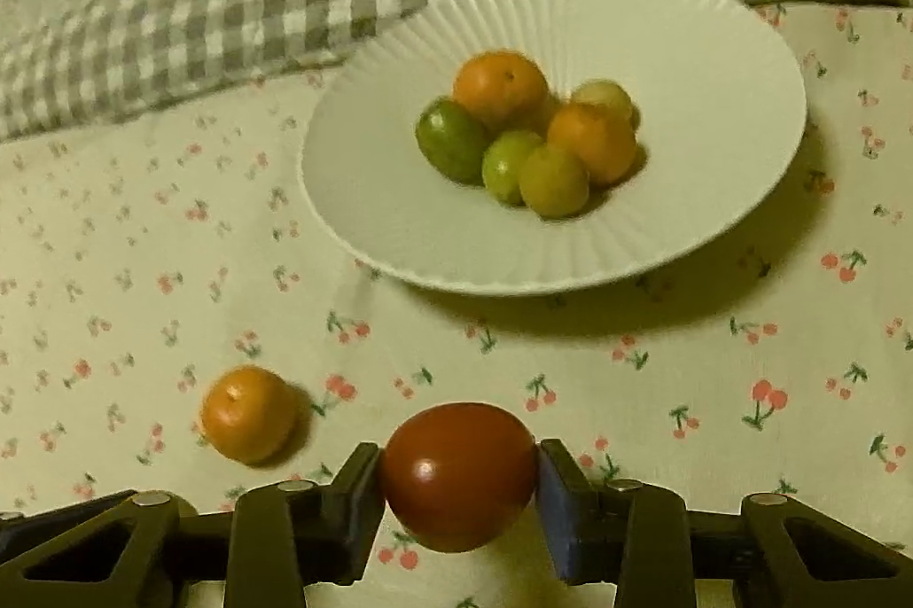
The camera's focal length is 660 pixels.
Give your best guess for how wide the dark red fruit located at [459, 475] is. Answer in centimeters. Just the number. 3.2
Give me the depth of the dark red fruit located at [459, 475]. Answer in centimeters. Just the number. 12.5
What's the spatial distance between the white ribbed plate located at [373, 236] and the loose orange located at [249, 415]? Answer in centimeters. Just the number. 7.9
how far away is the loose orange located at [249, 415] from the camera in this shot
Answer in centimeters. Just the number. 22.3
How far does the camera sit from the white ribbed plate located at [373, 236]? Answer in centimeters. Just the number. 24.1
